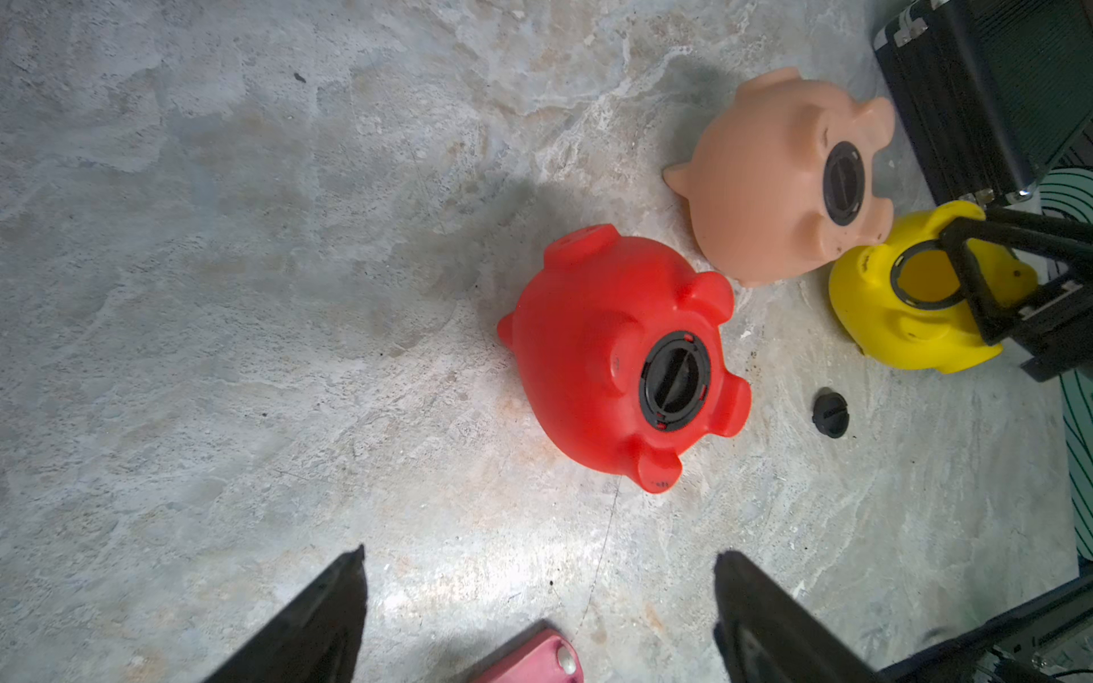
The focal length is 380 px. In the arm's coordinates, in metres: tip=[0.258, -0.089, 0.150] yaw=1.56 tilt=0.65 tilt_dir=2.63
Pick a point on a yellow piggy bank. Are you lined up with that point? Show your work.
Yellow piggy bank: pixel (897, 300)
Going straight down, the gripper lands at: (459, 461)
Gap right in the picture ≈ 0.312 m
Gap up in the picture ≈ 0.099 m
Picture right, in the arm's axes = (cos(yaw), sin(yaw)) = (cos(1.56), sin(1.56)) = (0.011, 1.000)
Picture up, in the arm's axes = (-sin(yaw), cos(yaw)) = (-1.000, 0.011)
Move = gap right · picture right + gap up · picture up = 0.312 · (0.011, 1.000) + 0.099 · (-1.000, 0.011) = (-0.096, 0.313) m
New position = tip + move = (0.258, -0.089) + (-0.096, 0.313) = (0.162, 0.224) m
Distance to move = √((-0.096)² + 0.313²) = 0.327 m
Lined up (within 0.02 m)? 0.327 ≥ 0.02, so no
